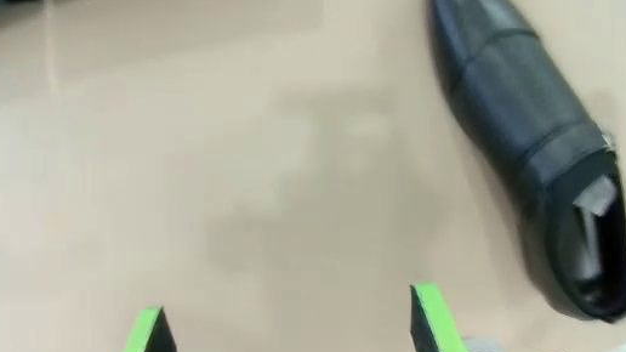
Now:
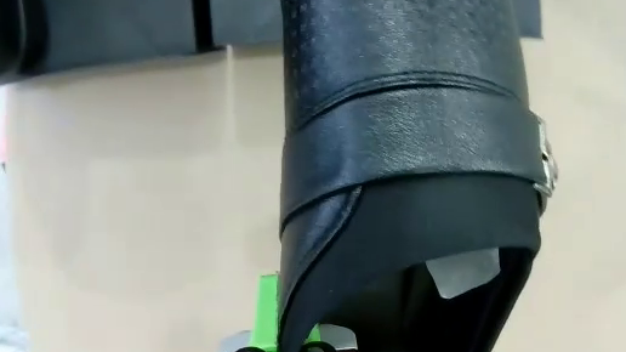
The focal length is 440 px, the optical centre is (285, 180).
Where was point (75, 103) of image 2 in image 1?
out of view
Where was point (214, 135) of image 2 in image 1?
[40, 77]
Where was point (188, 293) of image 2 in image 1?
[37, 229]
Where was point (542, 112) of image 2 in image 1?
out of view
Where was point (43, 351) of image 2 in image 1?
out of view
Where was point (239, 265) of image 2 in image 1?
[72, 193]
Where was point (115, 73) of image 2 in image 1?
out of view
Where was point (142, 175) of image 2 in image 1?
out of view
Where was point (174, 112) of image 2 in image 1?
[9, 64]
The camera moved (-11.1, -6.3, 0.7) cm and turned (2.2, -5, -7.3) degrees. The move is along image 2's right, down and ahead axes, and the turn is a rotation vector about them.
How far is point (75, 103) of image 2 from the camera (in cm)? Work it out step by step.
Match in image 1: out of view, so can't triangulate
Estimated depth ≈ 36.2 cm
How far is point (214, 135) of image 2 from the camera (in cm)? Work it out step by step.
Match in image 1: (40, 77)
Lens distortion: too large to triangulate
Estimated depth ≈ 34.1 cm
